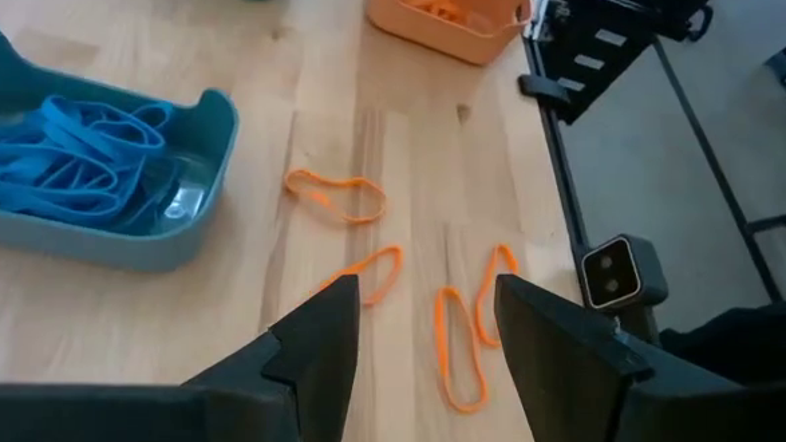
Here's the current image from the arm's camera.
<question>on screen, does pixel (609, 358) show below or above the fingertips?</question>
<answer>Pixel (609, 358) appears below the fingertips in the photo.</answer>
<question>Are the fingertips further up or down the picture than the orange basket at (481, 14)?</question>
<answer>The fingertips are further down in the picture.</answer>
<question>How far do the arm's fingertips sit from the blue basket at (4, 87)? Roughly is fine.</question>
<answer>11 in from the fingertips.</answer>
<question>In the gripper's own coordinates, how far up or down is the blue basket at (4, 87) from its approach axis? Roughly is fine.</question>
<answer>You'd move 2 in up.</answer>
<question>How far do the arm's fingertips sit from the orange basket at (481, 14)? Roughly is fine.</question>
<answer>18 in from the fingertips.</answer>
